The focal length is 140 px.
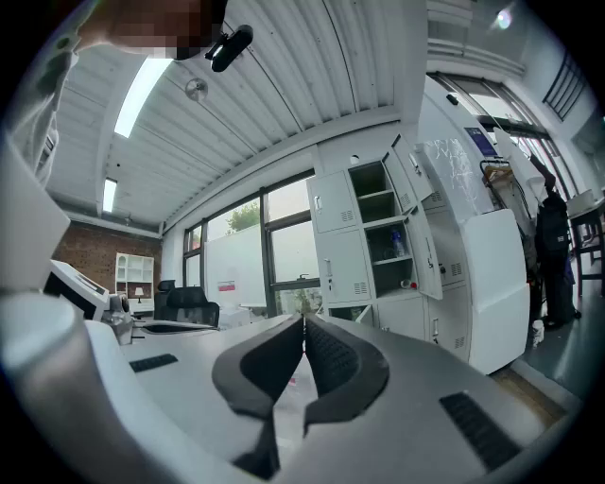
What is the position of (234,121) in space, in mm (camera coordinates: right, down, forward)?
(-819, -1454, 1296)

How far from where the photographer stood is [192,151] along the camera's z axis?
4.960 feet

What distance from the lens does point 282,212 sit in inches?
80.01

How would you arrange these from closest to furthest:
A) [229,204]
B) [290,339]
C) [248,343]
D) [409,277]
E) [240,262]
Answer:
[248,343], [290,339], [409,277], [240,262], [229,204]

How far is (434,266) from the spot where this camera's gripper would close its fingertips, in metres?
0.647

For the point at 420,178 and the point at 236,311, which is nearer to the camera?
the point at 420,178

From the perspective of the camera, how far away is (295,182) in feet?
6.670

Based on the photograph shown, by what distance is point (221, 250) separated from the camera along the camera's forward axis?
245.8 centimetres

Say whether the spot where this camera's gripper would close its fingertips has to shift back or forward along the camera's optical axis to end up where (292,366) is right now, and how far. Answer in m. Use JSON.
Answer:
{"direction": "back", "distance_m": 0.020}

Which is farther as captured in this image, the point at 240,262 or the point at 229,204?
the point at 229,204

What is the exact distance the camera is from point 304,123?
151.5cm

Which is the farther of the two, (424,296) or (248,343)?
(424,296)

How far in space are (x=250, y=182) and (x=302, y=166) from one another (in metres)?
0.835

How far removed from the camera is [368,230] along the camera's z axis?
0.863m

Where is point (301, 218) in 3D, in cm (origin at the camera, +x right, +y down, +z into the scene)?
(-3.4, -31.8, 182.2)

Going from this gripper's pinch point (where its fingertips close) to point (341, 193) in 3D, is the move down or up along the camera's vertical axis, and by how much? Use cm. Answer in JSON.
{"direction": "up", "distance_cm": 39.5}

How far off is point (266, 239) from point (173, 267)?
2751 millimetres

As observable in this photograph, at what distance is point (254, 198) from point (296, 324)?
2463mm

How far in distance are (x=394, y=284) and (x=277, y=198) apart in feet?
6.151

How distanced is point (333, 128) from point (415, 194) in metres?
1.425

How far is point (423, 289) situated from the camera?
605mm

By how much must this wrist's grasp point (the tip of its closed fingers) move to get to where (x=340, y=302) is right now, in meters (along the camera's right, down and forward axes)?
(0.231, 0.307, 0.707)

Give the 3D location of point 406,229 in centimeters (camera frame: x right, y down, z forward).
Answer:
(59.6, -8.4, 72.9)

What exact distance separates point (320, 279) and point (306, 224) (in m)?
1.038

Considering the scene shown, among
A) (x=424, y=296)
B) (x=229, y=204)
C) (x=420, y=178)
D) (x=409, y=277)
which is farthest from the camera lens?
(x=229, y=204)

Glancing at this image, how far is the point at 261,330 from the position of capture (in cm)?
7.9

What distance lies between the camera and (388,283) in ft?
3.494
